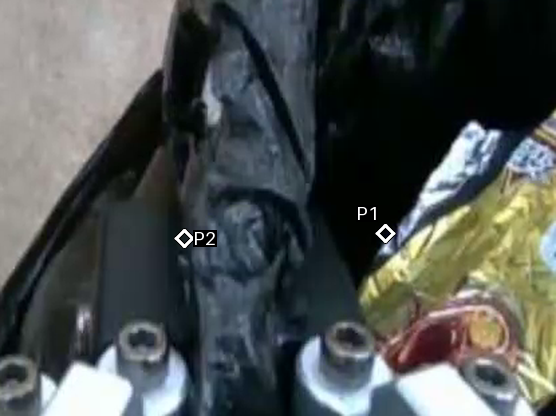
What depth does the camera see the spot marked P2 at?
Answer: The camera is 10.1 cm from the spot marked P2.
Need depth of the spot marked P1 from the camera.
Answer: Depth: 22.8 cm.
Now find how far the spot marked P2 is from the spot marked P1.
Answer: Just about 13.6 cm.
